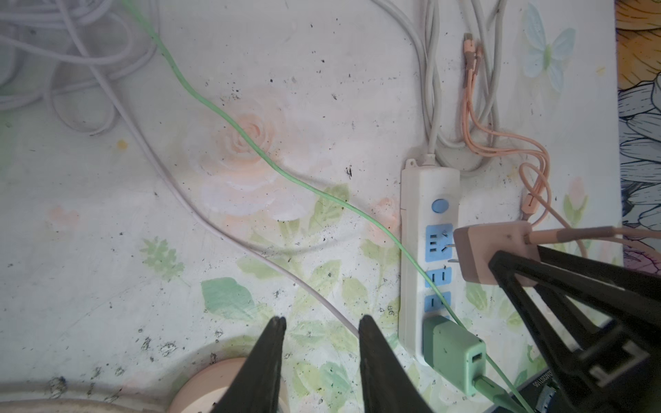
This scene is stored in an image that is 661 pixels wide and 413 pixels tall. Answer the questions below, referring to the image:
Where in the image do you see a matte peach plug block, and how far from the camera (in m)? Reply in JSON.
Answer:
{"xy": [493, 247], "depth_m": 0.168}

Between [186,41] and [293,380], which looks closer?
[186,41]

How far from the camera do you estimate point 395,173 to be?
244mm

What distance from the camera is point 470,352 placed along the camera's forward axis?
0.19m

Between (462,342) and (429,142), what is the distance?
178 millimetres

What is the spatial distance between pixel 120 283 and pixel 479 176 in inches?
14.51

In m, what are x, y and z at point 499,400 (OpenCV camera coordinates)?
(0.131, 0.140, 0.172)

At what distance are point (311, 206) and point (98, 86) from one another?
175 mm

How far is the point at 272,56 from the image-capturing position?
19.8 cm

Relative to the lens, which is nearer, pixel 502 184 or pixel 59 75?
pixel 59 75

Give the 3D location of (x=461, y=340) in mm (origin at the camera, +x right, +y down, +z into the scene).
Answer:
(117, 112, 196)

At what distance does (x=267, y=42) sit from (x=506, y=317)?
41.9 cm

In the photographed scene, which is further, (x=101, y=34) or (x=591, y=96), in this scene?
(x=591, y=96)

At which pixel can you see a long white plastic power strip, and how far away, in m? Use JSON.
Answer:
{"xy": [429, 186], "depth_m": 0.220}

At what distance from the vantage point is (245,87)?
0.631ft

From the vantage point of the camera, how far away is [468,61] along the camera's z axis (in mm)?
259

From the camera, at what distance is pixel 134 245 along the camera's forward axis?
17.4 centimetres

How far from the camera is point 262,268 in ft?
0.67

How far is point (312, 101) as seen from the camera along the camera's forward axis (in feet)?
0.69
